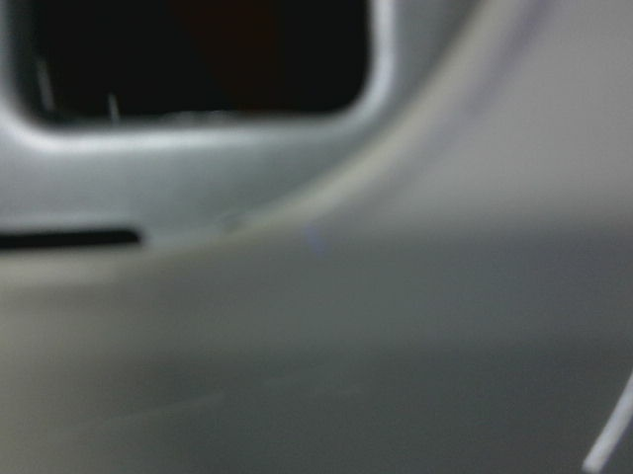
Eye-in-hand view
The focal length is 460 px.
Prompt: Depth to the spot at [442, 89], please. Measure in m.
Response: 0.174 metres

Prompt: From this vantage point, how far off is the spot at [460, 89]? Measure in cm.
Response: 17.5 centimetres

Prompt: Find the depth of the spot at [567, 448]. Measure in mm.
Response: 183 millimetres

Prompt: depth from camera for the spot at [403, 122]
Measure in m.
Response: 0.175 metres

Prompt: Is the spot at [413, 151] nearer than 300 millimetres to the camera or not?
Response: Yes

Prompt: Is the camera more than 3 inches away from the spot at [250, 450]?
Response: Yes

